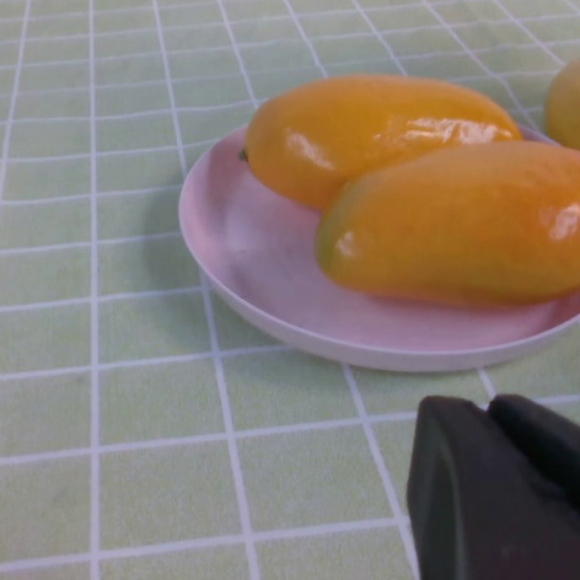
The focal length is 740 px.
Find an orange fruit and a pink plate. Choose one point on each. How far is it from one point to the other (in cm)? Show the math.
Orange fruit: pixel (332, 130), depth ≈ 31.7 cm
Pink plate: pixel (250, 236), depth ≈ 34.8 cm
Gap in the image plane ≈ 5.3 cm
Depth gap = 34.8 - 31.7 = 3.1 cm
Total distance = √(gap in the image plane² + depth gap²) = √(5.3² + 3.1²) = 6.1 cm
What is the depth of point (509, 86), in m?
0.45
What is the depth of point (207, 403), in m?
0.28
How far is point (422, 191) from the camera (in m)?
0.27
